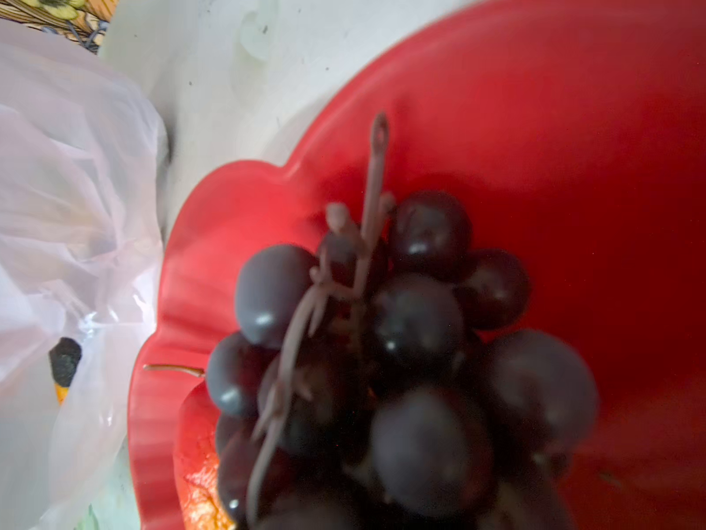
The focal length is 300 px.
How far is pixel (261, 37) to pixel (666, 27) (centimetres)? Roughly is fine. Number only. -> 16
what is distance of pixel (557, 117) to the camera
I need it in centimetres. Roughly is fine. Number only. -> 6
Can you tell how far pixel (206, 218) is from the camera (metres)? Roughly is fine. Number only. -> 0.10
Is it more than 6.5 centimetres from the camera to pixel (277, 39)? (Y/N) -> Y
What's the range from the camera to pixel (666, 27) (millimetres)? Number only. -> 54
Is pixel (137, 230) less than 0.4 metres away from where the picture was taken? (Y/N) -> Y
